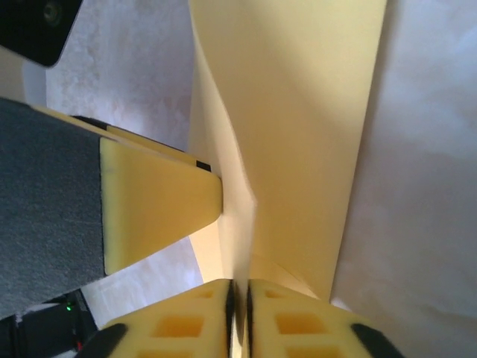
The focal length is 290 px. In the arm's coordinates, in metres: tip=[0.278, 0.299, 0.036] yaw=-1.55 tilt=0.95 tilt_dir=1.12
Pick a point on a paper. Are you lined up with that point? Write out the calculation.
Paper: at (297, 112)
Going straight down, the gripper lands at: (283, 277)
Gap right in the picture ≈ 0.005 m
Gap up in the picture ≈ 0.058 m
Picture right, in the arm's axes = (cos(yaw), sin(yaw)) = (cos(-1.55), sin(-1.55)) = (0.021, -1.000)
Picture up, in the arm's axes = (-sin(yaw), cos(yaw)) = (1.000, 0.021)
Move = gap right · picture right + gap up · picture up = 0.005 · (0.021, -1.000) + 0.058 · (1.000, 0.021) = (0.058, -0.004) m
New position = tip + move = (0.278, 0.299) + (0.058, -0.004) = (0.336, 0.295) m
Length of the move = √(0.058² + (-0.004)²) = 0.058 m
Lined up (within 0.02 m)? 0.058 ≥ 0.02, so no
